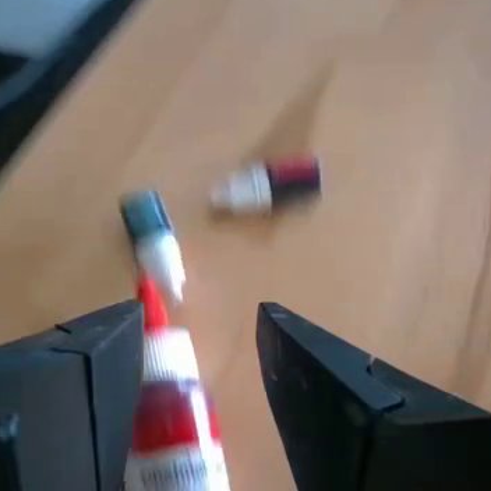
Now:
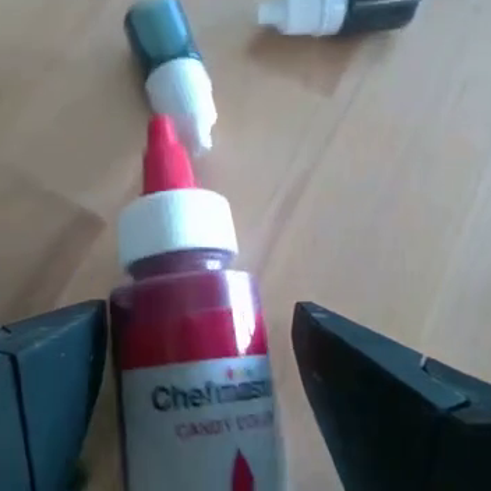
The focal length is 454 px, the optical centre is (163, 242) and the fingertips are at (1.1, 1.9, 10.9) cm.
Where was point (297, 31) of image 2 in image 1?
[240, 212]
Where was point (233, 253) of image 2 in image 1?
[195, 379]
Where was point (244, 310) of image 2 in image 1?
[203, 416]
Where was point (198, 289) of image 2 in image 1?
[174, 405]
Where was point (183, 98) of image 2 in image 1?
[160, 263]
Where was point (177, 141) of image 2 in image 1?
[157, 298]
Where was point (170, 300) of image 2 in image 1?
[158, 412]
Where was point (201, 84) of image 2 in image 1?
[173, 253]
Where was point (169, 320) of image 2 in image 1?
[154, 425]
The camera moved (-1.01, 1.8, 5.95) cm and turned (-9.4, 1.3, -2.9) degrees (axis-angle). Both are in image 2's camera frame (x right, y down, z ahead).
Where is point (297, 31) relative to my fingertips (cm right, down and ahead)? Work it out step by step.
Same point in image 1: (240, 212)
Lens distortion: small
Corrected for the turn = (240, 212) rotated by (9.4, -1.3, 2.9) degrees = (235, 140)
Shift in y = 140 - 31 = 109 px
Pixels from centre = 140 - 242 = -102 px
Depth = (focal length · move down - pixels from centre · move ahead) / shift = (454 · 1.8 - (-102) · 5.95) / 109 = (817.2 - (-606.9)) / 109 = 1424.1 / 109 = 13.1 cm
Right of the camera = (x - centre x) · depth / focal length = (297 - 163) · 13.1 / 454 = 3.9 cm
Down from the camera = (y - centre y) · depth / focal length = (31 - 242) · 13.1 / 454 = -6.1 cm
From the fingertips = (right, down, depth) - fingertips = (3.9, -6.1, 13.1) - (1.1, 1.9, 10.9) = (2.8, -8.0, 2.2) cm
Between the fingers? no
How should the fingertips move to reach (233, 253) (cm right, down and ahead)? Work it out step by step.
Same point in image 1: (195, 379)
Lens distortion: small
Corrected for the turn = (195, 379) rotated by (9.4, -1.3, 2.9) degrees = (179, 302)
Shift in x = 179 - 233 = -54 px
Pixels from centre = 179 - 163 = 16 px
Depth = (focal length · move right - pixels from centre · move ahead) / shift = (454 · (-1.01) - 16 · 5.95) / (-54) = (-458.54 - 95.2) / (-54) = -553.74 / (-54) = 10.3 cm
Right of the camera = (x - centre x) · depth / focal length = (233 - 163) · 10.3 / 454 = 1.6 cm
Down from the camera = (y - centre y) · depth / focal length = (253 - 242) · 10.3 / 454 = 0.2 cm
From the fingertips = (right, down, depth) - fingertips = (1.6, 0.2, 10.3) - (1.1, 1.9, 10.9) = (0.5, -1.7, -0.6) cm
Between the fingers? maybe
